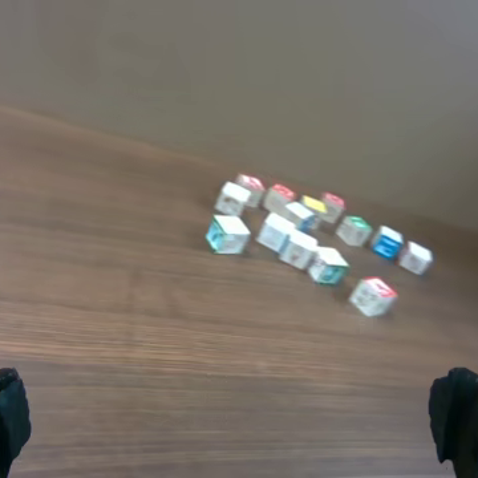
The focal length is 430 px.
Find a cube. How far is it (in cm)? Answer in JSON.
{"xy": [372, 298], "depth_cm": 45.7}
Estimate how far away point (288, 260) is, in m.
0.487
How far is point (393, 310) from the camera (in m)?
0.498
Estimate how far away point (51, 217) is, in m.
0.396
